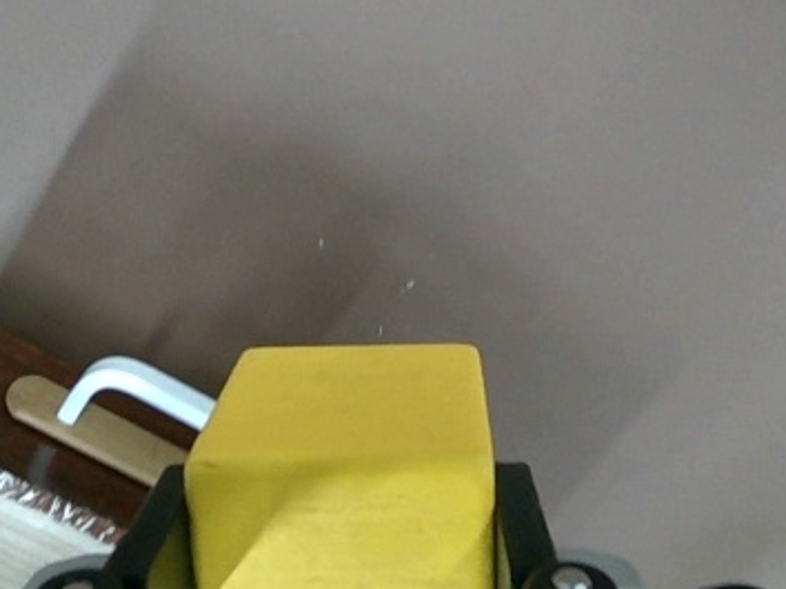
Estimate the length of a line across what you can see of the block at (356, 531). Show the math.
Physical size ~ 4.9 cm
Endpoints: (189, 531), (494, 531)
Apparent size = 494 - 189 = 305 px
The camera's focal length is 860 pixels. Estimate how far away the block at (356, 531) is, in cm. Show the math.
Depth = focal length * physical size / apparent size = 860 * 4.9 / 305 = 13.8 cm
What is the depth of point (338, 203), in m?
0.46
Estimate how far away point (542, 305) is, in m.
0.48
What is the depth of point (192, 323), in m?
0.47
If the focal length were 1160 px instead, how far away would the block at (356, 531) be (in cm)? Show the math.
Depth = focal length * physical size / apparent size = 1160 * 4.9 / 305 = 18.6 cm
